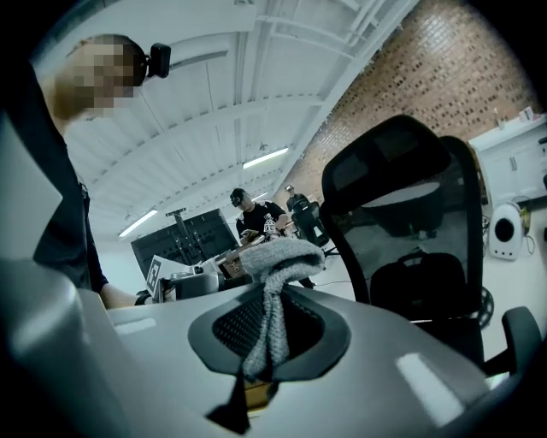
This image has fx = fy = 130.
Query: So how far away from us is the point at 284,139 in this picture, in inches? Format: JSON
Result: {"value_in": 120.4}
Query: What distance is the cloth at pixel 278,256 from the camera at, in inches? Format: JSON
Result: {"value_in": 3.9}
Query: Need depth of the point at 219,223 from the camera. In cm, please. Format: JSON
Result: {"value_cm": 163.5}
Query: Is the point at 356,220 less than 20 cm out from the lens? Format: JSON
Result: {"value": false}
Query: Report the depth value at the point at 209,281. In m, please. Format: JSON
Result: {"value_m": 0.121}
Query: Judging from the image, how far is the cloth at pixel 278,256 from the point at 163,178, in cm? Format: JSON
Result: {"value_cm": 301.7}
